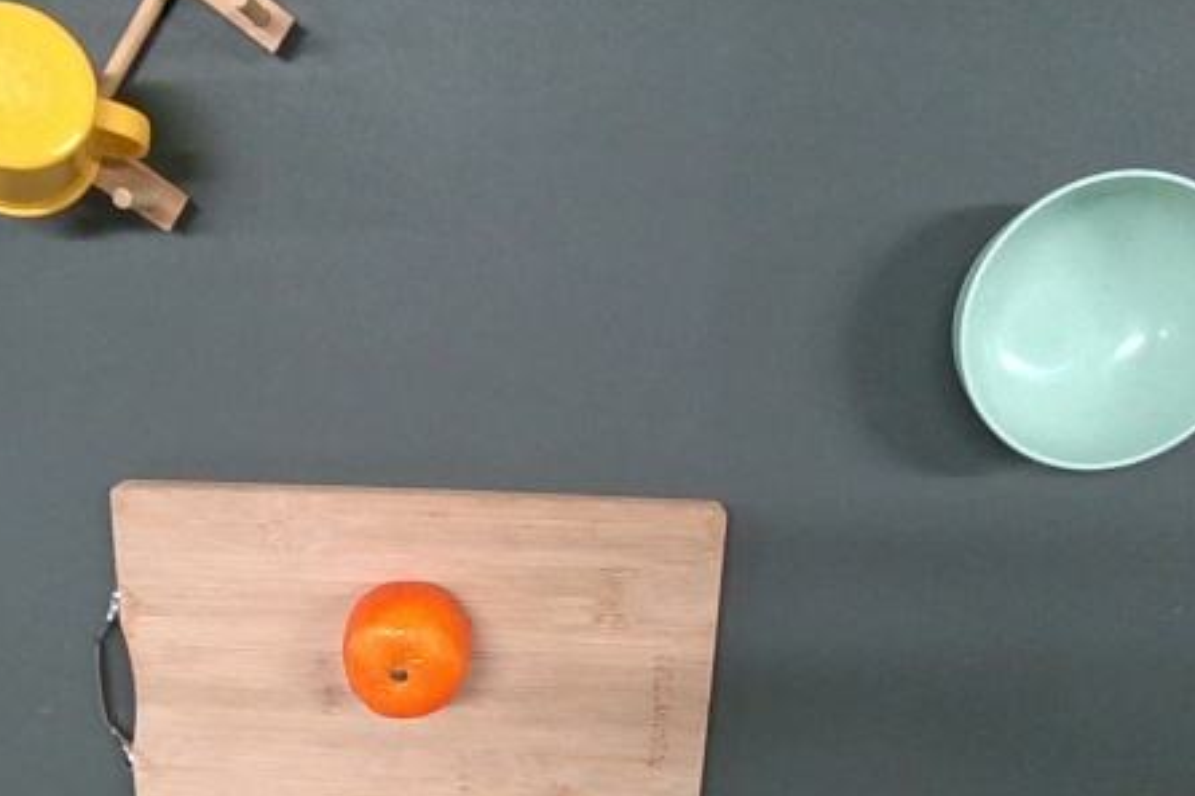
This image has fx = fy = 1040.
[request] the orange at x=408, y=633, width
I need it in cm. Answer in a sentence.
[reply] The orange at x=408, y=633 measures 6.4 centimetres across.
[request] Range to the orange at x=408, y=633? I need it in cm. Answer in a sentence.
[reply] The z-distance from the camera to the orange at x=408, y=633 is 51.9 centimetres.
